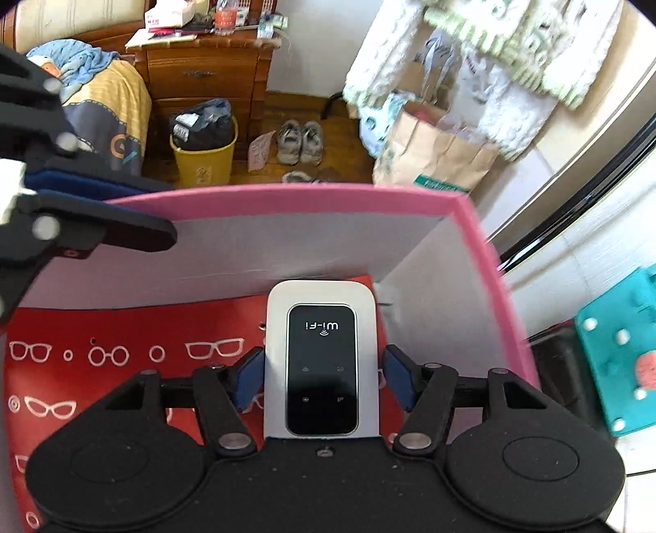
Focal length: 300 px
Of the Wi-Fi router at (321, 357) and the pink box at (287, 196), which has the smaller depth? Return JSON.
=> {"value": "pink box"}
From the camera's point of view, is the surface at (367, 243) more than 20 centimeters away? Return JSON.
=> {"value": false}
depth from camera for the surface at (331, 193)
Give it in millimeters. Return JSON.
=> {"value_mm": 109}
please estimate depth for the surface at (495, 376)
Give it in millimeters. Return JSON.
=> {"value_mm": 80}
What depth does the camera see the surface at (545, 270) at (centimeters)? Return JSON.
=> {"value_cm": 67.6}
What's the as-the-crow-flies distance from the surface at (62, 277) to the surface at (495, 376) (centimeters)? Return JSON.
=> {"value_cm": 18.6}
